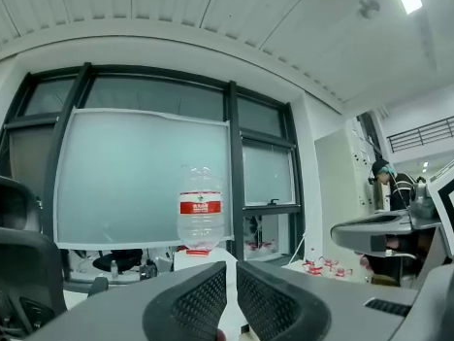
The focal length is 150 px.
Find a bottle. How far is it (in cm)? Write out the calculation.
Pixel: (201, 221)
Opposite edges: (200, 167), (200, 250)
Size in pixels = 250 - 167 = 83 px
Actual size: about 39.4 cm
Depth = focal length * actual size / size in pixels = 150 * 39.4 / 83 = 71.2 cm
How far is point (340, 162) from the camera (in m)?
1.283
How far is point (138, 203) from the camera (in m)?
1.083
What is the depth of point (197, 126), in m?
1.356
